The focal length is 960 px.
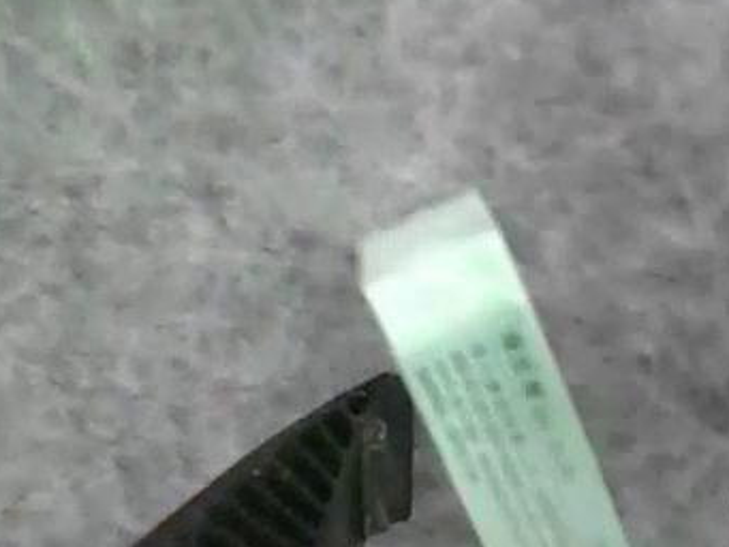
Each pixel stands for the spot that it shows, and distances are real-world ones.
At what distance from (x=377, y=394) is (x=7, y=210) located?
1.82 inches

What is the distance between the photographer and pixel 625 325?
0.396 ft

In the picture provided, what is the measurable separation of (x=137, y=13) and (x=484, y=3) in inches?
1.45

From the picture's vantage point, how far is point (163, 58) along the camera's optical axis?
0.351ft

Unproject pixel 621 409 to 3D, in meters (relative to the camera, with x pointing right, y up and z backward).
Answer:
(0.034, -0.018, -0.125)

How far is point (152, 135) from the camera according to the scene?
0.360 feet

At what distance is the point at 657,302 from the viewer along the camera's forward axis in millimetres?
120

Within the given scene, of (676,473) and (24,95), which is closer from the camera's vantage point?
(24,95)

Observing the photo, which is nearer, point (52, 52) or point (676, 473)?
point (52, 52)

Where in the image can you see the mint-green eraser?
(509,419)

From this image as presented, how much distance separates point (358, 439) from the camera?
11.6 cm

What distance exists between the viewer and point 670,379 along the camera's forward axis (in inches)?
4.88

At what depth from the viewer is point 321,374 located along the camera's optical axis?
121 mm

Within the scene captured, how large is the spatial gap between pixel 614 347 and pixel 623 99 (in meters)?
0.03

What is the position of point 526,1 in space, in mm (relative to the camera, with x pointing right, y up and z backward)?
(18, 30, -106)

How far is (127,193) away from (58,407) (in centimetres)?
2.8

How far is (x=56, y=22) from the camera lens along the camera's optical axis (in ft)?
0.34
